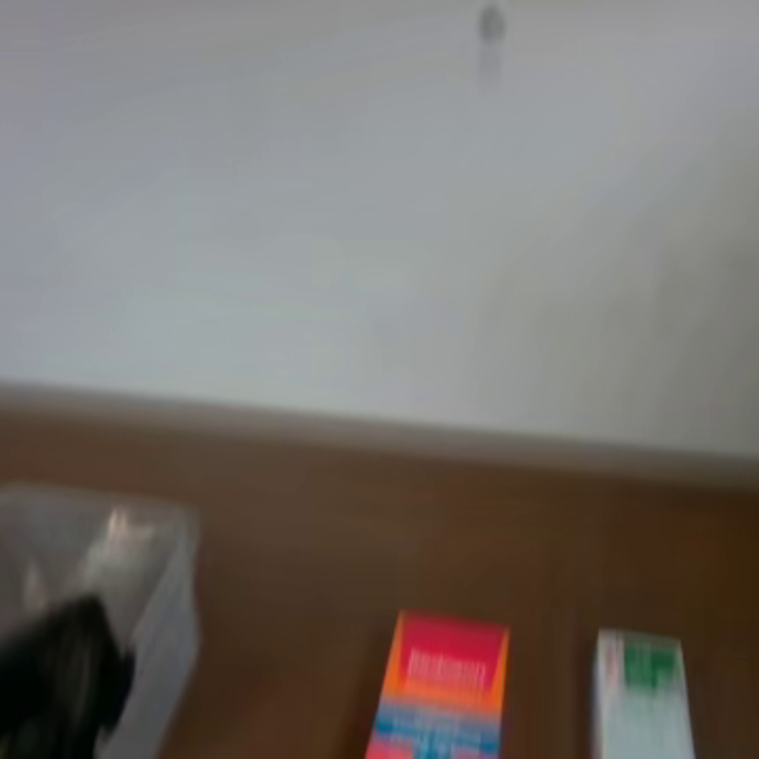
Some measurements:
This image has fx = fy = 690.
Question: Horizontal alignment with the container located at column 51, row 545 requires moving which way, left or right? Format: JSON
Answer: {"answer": "left"}

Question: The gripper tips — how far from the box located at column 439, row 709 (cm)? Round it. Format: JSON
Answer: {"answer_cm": 31}

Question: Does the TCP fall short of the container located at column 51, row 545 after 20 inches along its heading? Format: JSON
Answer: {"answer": false}

